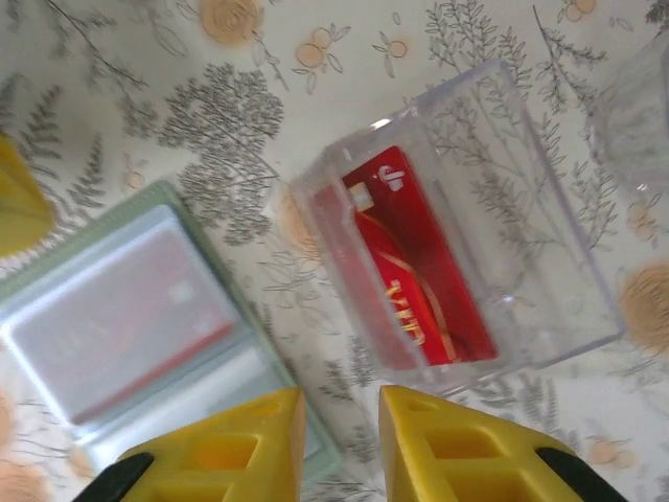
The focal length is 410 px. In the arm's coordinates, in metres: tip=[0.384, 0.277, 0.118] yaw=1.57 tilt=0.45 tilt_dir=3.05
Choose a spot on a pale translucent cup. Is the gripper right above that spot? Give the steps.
Pale translucent cup: at (638, 115)
Spot straight below the gripper: (330, 327)
Gap right in the image ≈ 0.125 m
Gap up in the image ≈ 0.088 m
Image right, in the arm's axes = (cos(yaw), sin(yaw)) = (cos(1.57), sin(1.57)) = (0.001, 1.000)
Image up, in the arm's axes = (-sin(yaw), cos(yaw)) = (-1.000, 0.001)
Move = gap right × image right + gap up × image up = 0.125 × (0.001, 1.000) + 0.088 × (-1.000, 0.001) = (-0.088, 0.125) m
New position = tip + move = (0.384, 0.277) + (-0.088, 0.125) = (0.296, 0.402) m
Distance to move = √((-0.088)² + 0.125²) = 0.153 m
Lined up (within 0.02 m)? 0.153 ≥ 0.02, so no
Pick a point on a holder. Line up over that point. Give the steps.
Holder: at (136, 335)
Spot straight below the gripper: (330, 327)
Gap right in the image ≈ -0.088 m
Gap up in the image ≈ 0.000 m
Image right, in the arm's axes = (cos(yaw), sin(yaw)) = (cos(1.57), sin(1.57)) = (0.001, 1.000)
Image up, in the arm's axes = (-sin(yaw), cos(yaw)) = (-1.000, 0.001)
Move = gap right × image right + gap up × image up = -0.088 × (0.001, 1.000) + 0.000 × (-1.000, 0.001) = (0.000, -0.088) m
New position = tip + move = (0.384, 0.277) + (0.000, -0.088) = (0.384, 0.189) m
Distance to move = √(0.000² + (-0.088)²) = 0.088 m
Lined up before moving (within 0.02 m)? 0.088 ≥ 0.02, so no
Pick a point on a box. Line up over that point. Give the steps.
Box: at (543, 251)
Spot straight below the gripper: (330, 327)
Gap right in the image ≈ 0.103 m
Gap up in the image ≈ 0.034 m
Image right, in the arm's axes = (cos(yaw), sin(yaw)) = (cos(1.57), sin(1.57)) = (0.001, 1.000)
Image up, in the arm's axes = (-sin(yaw), cos(yaw)) = (-1.000, 0.001)
Move = gap right × image right + gap up × image up = 0.103 × (0.001, 1.000) + 0.034 × (-1.000, 0.001) = (-0.034, 0.103) m
New position = tip + move = (0.384, 0.277) + (-0.034, 0.103) = (0.350, 0.380) m
Distance to move = √((-0.034)² + 0.103²) = 0.108 m
Lined up before moving (within 0.02 m)? 0.108 ≥ 0.02, so no
